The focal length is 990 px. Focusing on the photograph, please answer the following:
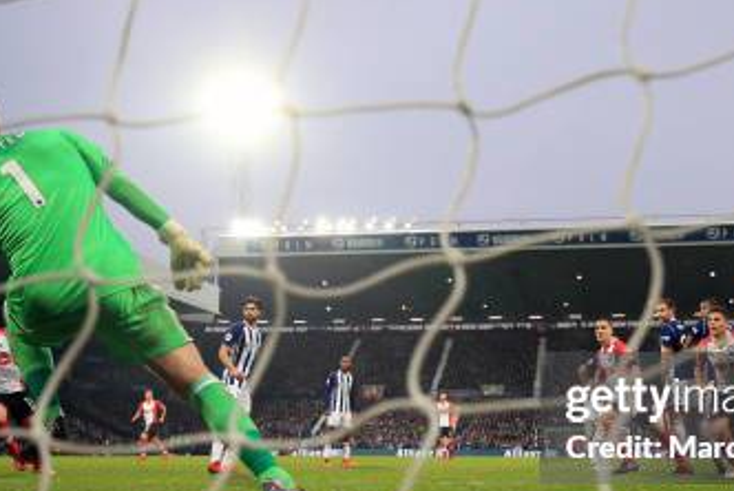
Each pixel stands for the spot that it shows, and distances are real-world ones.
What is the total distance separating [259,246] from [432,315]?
9.88 metres

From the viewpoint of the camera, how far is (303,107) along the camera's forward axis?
2.36 meters

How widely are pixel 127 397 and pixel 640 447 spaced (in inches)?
1132

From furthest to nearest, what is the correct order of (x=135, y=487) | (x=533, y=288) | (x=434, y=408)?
(x=533, y=288), (x=135, y=487), (x=434, y=408)

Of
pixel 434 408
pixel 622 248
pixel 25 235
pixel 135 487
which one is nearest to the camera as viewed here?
pixel 434 408

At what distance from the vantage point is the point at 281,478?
457 centimetres

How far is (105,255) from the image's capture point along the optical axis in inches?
141

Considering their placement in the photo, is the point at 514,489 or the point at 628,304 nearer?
the point at 514,489

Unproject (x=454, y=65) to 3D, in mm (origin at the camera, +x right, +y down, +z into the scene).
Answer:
(200, -410, 2254)

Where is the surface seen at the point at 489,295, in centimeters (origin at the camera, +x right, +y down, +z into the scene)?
(401, 163, 3206)

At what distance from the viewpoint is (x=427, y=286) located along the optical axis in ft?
95.5

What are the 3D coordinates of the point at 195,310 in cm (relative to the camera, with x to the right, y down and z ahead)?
(-513, 197, 3000)

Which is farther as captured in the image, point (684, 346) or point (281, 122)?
point (684, 346)

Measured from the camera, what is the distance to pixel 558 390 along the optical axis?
39.3ft

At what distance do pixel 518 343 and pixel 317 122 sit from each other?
33.0 metres

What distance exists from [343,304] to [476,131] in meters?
31.5

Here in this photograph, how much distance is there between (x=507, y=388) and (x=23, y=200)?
3120cm

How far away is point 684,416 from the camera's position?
9.67 m

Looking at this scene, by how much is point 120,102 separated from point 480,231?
2278 centimetres

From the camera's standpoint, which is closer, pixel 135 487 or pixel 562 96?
pixel 562 96

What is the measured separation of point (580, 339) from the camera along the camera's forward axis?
111 feet

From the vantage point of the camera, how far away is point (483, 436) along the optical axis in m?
31.7

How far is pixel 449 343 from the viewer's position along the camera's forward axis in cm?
3582
